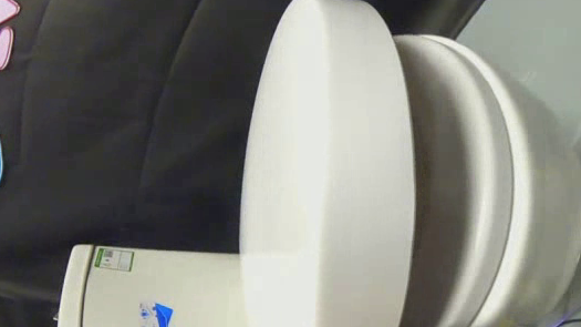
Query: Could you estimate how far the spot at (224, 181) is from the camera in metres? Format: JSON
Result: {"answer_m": 0.974}
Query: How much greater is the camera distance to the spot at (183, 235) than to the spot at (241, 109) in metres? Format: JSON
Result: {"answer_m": 0.225}
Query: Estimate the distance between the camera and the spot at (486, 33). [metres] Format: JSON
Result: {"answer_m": 0.620}
